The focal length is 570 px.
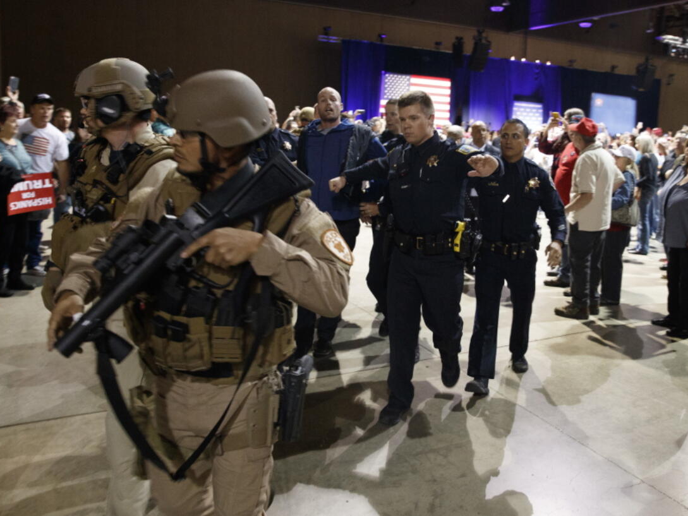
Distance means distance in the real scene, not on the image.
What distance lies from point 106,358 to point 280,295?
51 cm

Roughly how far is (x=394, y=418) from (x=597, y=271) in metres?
3.22

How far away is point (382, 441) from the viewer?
3040 mm

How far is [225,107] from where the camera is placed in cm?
156

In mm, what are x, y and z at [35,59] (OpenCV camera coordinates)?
(-6505, -4188, 12093)

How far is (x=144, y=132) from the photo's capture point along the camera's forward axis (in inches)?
91.5

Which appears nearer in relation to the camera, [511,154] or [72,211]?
[72,211]

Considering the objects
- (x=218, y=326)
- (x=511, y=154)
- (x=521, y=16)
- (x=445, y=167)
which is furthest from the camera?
(x=521, y=16)

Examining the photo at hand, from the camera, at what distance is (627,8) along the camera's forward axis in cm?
1155

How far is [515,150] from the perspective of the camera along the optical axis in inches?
147

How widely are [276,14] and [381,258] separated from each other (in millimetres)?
12045

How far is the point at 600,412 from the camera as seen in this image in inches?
136

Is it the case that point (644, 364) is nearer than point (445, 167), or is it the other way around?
point (445, 167)

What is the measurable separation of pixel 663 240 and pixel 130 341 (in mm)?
4474

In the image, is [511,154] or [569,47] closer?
[511,154]

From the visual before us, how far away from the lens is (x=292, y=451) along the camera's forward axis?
292cm

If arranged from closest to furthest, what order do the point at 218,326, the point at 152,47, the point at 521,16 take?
the point at 218,326 < the point at 152,47 < the point at 521,16

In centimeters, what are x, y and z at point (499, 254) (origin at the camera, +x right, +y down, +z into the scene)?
(102, -2, 370)

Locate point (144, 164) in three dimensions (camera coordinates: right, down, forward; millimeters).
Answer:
(-741, -348, 2128)

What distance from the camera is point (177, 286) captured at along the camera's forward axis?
1600 mm

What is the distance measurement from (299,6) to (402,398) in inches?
524

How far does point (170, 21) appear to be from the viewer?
13.0 metres

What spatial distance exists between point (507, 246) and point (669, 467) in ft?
4.97
